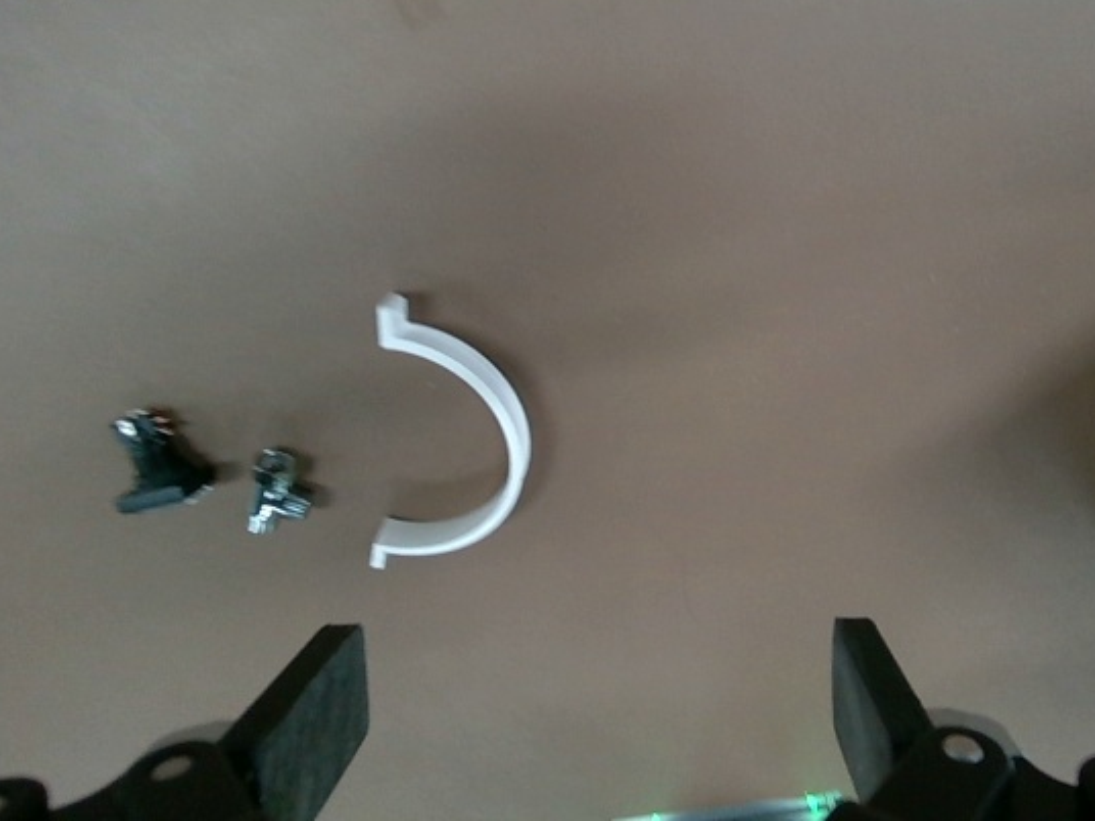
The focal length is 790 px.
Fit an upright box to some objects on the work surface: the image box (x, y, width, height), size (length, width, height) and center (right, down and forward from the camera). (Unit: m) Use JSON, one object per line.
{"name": "black metal fitting", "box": [112, 408, 103, 105], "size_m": [0.063, 0.055, 0.022], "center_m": [-0.255, 0.030, 0.554]}

